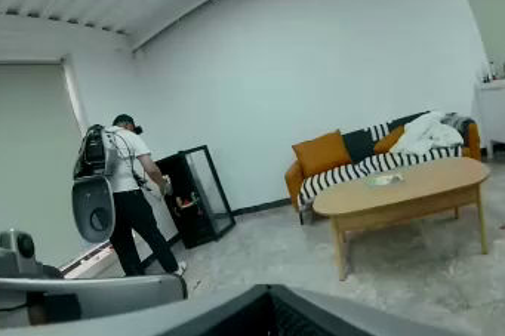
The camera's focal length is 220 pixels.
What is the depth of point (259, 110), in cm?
246.8
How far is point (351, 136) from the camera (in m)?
2.214
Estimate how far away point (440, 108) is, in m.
1.930
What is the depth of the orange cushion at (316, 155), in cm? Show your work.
Actual size ≈ 47.4 cm
Opposite edges: (300, 161), (345, 146)
Size in pixels = √((345 - 300)² + (161 - 146)²) = 47 px
Depth = focal length · actual size / size in pixels = 220 · 47.4 / 47 = 221.9 cm
